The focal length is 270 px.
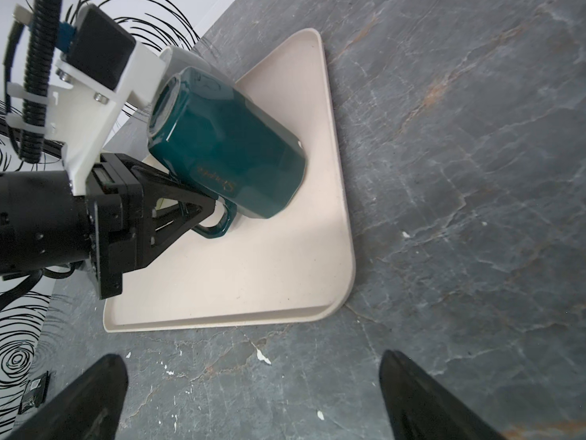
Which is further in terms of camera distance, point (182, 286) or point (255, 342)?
point (182, 286)

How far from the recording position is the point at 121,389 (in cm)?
8.5

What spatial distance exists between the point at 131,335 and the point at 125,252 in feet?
0.770

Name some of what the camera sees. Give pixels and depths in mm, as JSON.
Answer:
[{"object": "teal mug", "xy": [230, 150], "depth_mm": 180}]

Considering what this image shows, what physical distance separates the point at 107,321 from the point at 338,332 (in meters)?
0.350

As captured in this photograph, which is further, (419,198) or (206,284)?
(206,284)

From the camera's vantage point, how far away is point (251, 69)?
0.315 m

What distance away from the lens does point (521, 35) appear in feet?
0.579

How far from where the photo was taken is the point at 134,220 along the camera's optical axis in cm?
15.8

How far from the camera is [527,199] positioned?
5.99 inches

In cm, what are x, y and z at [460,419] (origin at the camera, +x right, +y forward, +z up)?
(3.9, 7.1, -4.4)

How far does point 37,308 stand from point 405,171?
0.891 metres

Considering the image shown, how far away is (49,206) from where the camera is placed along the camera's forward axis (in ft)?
0.433

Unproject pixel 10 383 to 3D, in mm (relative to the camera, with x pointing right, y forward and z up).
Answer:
(-669, 539, -362)

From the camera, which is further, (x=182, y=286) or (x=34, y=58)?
(x=182, y=286)

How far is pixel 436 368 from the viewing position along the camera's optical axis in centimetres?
15.1

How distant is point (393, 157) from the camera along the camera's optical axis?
7.73 inches

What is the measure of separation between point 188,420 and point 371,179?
246 mm
